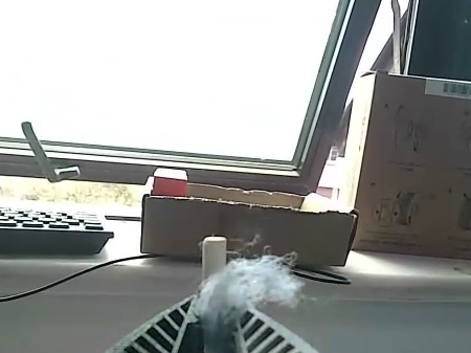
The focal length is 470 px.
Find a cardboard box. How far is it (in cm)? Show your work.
Position in the image: (442, 150)
Edges: (433, 254), (452, 80)
Size in the image = √((452 − 433)² + (254 − 80)²) = 175 px
Real size ≈ 17.0 cm
Depth = focal length × real size / size in the image = 470 × 17.0 / 175 = 45.7 cm
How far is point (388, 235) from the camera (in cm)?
48.5
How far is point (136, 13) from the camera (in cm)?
65.9
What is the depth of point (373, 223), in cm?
48.1
